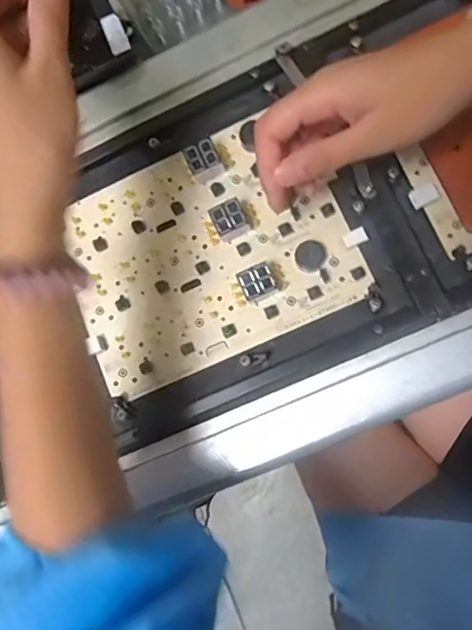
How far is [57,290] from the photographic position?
241mm

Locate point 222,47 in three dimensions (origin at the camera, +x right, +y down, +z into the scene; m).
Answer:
(-0.011, -0.212, 0.402)

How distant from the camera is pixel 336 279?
377 mm

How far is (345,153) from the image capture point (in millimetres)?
289

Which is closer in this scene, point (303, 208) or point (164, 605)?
point (164, 605)

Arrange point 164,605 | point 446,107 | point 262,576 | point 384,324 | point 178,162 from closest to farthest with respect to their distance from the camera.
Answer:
point 164,605 → point 446,107 → point 384,324 → point 178,162 → point 262,576

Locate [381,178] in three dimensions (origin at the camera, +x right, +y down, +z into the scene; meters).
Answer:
(0.106, -0.099, 0.371)

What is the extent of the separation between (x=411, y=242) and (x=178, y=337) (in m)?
0.185

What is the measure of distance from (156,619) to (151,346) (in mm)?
206

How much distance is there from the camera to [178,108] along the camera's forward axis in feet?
1.364

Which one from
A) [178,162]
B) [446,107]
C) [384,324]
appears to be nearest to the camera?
[446,107]

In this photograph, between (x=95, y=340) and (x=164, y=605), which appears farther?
(x=95, y=340)

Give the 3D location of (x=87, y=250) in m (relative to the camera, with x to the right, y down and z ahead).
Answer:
(-0.120, -0.052, 0.412)

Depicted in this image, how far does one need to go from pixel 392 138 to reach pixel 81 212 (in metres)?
0.252

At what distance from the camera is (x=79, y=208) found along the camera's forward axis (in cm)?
41.7

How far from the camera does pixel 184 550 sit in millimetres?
267

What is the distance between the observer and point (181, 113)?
41.6 cm

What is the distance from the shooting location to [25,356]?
239mm

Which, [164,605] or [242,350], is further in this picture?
[242,350]

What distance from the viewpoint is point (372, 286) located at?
0.370 meters

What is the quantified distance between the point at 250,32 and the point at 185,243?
0.173m

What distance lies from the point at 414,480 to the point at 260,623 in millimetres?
689

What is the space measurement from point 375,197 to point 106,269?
21.3 centimetres
